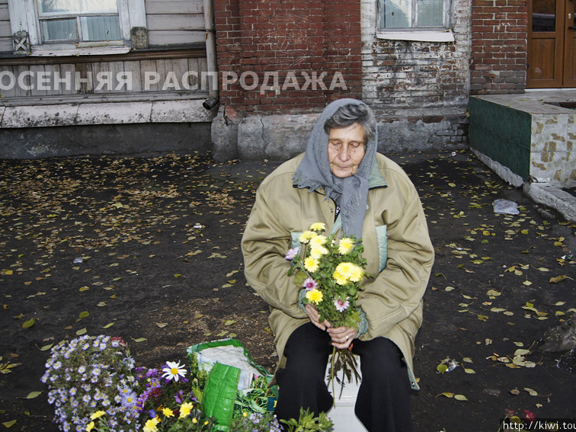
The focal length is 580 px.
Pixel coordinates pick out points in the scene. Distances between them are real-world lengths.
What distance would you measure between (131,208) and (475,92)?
5372 mm

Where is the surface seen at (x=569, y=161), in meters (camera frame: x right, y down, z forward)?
(3.16, -0.62, 6.48)

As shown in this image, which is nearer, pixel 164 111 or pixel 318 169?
pixel 318 169

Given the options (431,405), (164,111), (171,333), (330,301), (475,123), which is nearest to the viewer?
(330,301)

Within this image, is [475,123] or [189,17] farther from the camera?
[189,17]

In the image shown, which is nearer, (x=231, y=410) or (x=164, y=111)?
(x=231, y=410)

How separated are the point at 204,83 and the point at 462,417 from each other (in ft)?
27.1

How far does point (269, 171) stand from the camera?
8.43m

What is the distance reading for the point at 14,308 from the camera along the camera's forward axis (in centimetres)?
457

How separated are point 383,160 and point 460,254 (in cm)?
270

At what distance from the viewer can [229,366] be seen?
272cm

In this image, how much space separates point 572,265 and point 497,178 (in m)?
2.82

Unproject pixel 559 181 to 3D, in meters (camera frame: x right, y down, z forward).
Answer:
(3.07, -0.39, 6.51)

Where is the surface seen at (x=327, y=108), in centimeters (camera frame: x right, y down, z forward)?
(18, -51, 273)

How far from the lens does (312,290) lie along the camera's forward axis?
7.74 feet

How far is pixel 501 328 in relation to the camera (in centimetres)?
392

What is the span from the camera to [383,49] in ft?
28.7

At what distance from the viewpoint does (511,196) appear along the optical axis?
6710mm

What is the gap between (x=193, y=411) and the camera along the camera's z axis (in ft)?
8.22

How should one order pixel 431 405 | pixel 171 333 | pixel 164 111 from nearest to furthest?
1. pixel 431 405
2. pixel 171 333
3. pixel 164 111

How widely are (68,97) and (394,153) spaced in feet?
19.2

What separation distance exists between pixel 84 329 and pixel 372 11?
6507 mm

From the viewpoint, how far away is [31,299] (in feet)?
15.5
